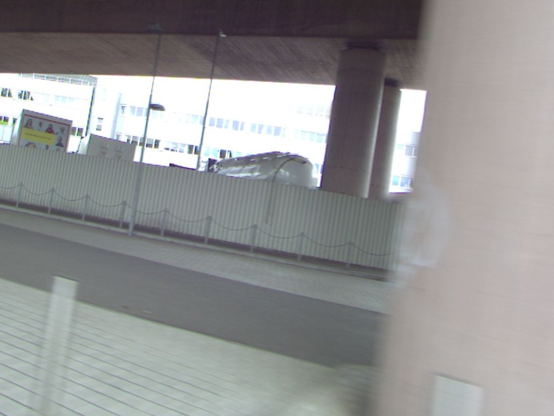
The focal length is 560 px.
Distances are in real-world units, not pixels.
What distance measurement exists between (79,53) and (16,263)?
89.1 ft

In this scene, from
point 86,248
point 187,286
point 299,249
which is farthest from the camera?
point 299,249

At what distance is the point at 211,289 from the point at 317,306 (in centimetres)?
187

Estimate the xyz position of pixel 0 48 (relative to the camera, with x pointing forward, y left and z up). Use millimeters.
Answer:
(34568, 18120, 10077)

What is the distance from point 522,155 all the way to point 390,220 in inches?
789

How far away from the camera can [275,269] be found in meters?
15.4

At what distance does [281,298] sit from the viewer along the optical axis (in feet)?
33.9

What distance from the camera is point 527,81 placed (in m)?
3.22

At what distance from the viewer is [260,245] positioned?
22.3 metres

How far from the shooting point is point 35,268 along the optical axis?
28.1 feet

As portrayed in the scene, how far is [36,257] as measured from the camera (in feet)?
32.0

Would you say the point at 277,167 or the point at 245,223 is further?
the point at 277,167

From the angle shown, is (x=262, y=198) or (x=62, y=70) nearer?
(x=262, y=198)

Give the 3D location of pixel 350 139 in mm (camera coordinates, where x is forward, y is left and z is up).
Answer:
(23486, -2896, 2681)

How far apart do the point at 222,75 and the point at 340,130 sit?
37.8 ft

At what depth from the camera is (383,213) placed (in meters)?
22.9

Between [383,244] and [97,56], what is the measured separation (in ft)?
67.8

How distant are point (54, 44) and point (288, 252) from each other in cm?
1991

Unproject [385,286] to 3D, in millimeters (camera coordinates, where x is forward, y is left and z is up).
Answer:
(16268, -2913, -2065)

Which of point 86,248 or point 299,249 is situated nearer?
point 86,248

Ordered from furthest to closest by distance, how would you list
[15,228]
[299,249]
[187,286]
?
[299,249]
[15,228]
[187,286]

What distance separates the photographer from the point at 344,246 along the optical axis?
22.5m

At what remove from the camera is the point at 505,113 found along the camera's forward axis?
3283 mm
